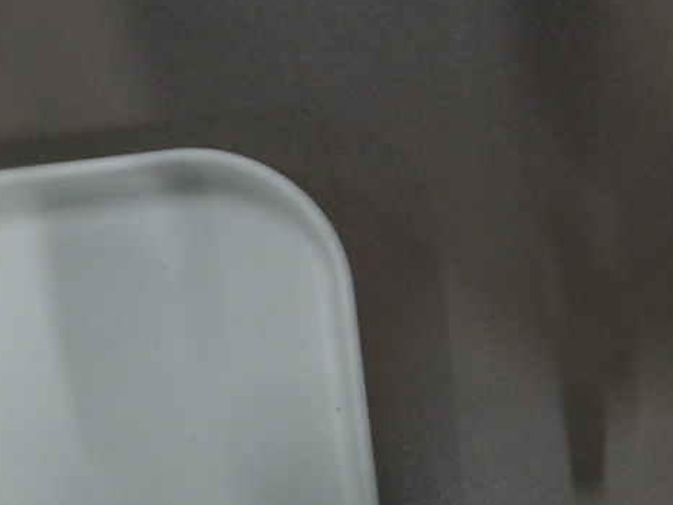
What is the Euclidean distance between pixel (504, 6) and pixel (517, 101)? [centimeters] 2.2
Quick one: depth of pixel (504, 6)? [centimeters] 15.0
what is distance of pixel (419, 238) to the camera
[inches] 6.3
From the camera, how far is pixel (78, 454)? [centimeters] 17.4
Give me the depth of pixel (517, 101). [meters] 0.154
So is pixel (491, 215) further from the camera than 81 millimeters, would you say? Yes
